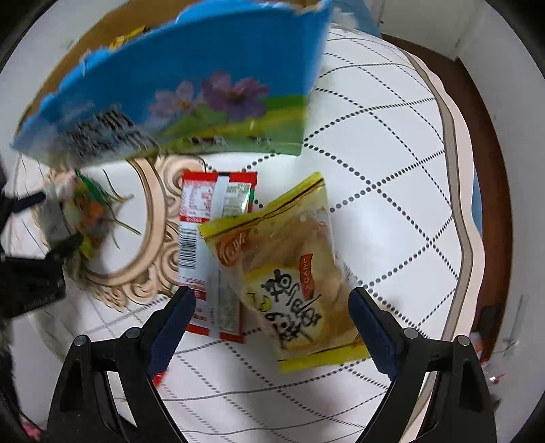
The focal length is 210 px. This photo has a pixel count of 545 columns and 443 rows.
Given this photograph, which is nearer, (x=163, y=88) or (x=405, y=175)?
(x=163, y=88)

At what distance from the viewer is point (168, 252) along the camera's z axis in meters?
0.167

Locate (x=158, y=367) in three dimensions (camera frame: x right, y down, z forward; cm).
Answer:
(-4.4, 5.3, 6.1)

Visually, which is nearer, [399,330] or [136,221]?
[399,330]

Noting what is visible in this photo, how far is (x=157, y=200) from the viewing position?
0.548 ft

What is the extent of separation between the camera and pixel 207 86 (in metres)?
0.078

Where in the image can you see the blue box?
[191, 85]

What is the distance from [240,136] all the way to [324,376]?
0.639 feet

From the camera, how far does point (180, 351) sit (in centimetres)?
16.6

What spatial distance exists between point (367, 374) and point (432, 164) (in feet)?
0.645

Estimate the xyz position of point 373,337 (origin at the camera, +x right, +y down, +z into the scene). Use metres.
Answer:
(0.046, 0.048, 0.078)

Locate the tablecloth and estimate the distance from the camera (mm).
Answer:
(391, 204), 138 mm

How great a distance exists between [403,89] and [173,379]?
0.399 metres

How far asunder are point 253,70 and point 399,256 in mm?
148

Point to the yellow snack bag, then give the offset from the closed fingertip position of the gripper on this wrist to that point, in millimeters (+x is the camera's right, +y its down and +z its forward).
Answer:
(290, 272), offset (11, -12, -4)

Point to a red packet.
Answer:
[199, 241]

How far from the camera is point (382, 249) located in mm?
136

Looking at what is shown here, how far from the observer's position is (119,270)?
0.176 meters

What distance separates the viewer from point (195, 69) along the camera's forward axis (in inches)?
2.60

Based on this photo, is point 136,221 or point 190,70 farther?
point 136,221

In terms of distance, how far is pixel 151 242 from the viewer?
169mm
